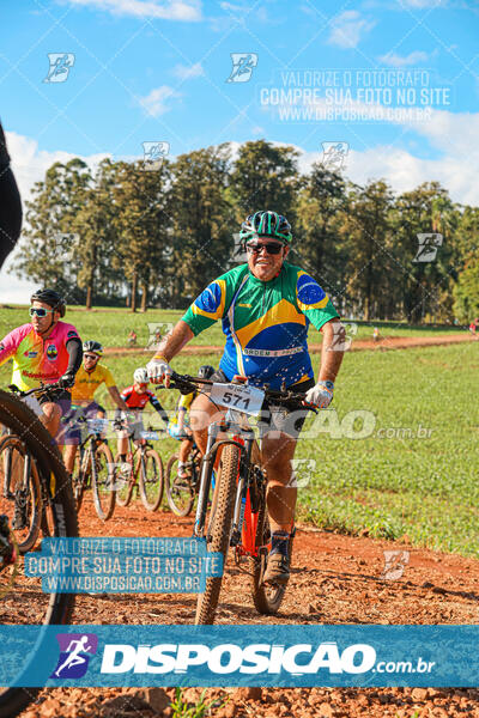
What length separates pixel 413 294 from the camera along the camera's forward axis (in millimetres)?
77938

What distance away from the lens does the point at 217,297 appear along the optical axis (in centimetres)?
449

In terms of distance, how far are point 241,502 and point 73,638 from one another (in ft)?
4.43

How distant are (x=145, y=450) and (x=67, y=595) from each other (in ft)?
25.1

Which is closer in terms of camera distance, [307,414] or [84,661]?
[84,661]

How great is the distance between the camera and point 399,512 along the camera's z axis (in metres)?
12.0

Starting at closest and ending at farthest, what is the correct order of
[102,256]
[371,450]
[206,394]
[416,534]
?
[206,394], [416,534], [371,450], [102,256]

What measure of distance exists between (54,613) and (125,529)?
6.21m

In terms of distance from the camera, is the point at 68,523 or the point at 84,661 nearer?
the point at 68,523

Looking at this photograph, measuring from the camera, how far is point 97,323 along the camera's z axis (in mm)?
39688

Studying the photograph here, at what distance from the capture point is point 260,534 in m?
4.48

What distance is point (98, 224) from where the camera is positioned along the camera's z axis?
49.2 meters

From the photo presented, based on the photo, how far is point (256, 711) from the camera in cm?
306

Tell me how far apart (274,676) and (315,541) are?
5.06 metres

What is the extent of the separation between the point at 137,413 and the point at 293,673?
6941mm

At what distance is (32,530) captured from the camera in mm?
2992

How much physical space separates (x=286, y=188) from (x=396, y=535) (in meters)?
49.4

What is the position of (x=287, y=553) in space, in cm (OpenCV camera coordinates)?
(34, 136, 456)

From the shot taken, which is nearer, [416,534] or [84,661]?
[84,661]

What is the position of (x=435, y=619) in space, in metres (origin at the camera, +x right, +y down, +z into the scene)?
(1.45, 1.93, 4.80)

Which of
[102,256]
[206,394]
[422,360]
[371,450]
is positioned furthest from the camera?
[102,256]

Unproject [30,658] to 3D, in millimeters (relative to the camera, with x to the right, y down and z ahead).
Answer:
(-788, 1131, 2451)

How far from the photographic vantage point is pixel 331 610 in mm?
4887
